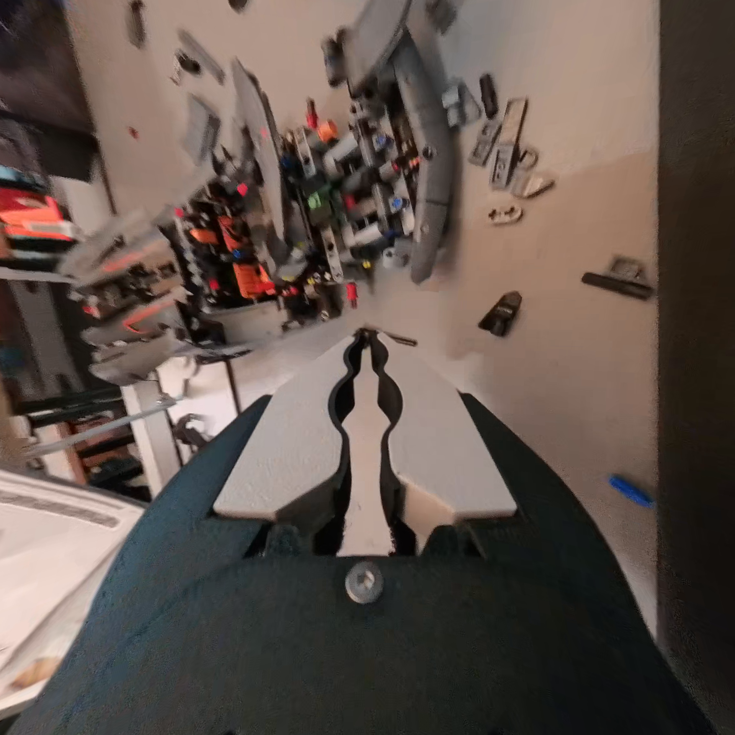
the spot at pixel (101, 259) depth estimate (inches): 9.0
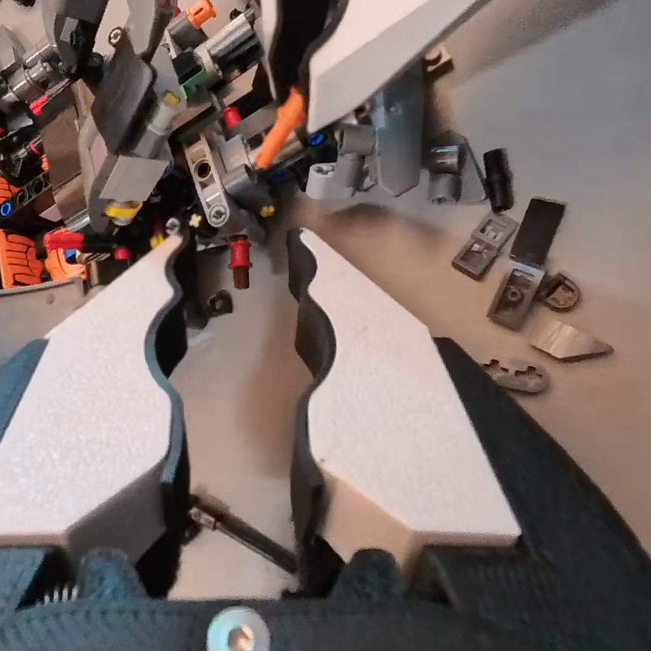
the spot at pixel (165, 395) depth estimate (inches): 3.1
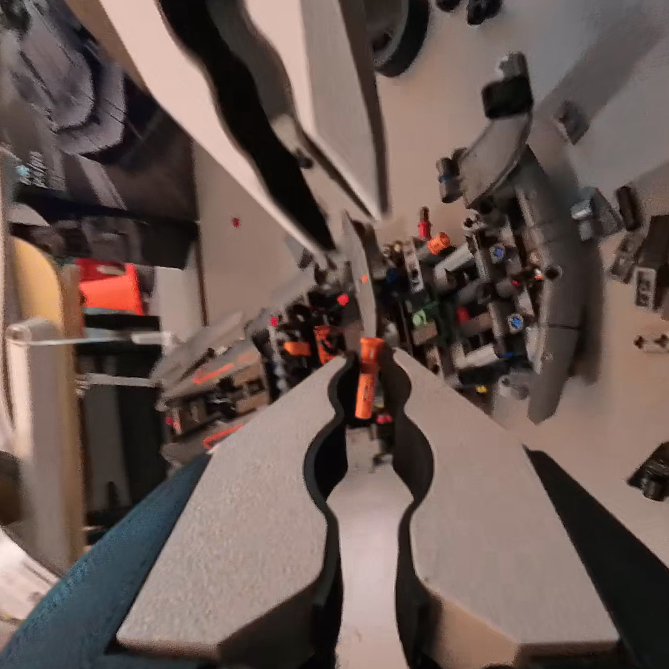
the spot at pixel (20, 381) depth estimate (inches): 12.9
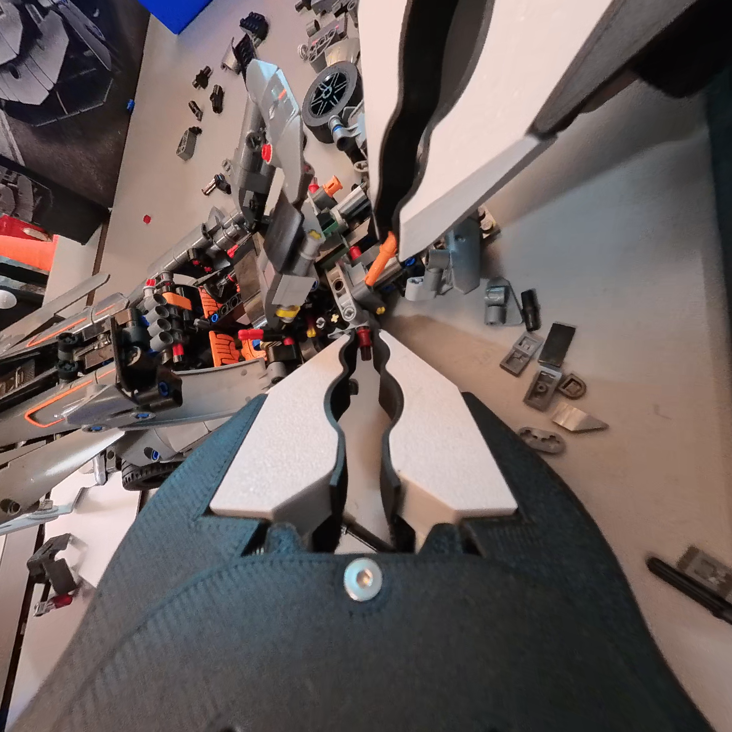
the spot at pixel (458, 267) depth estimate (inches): 5.0
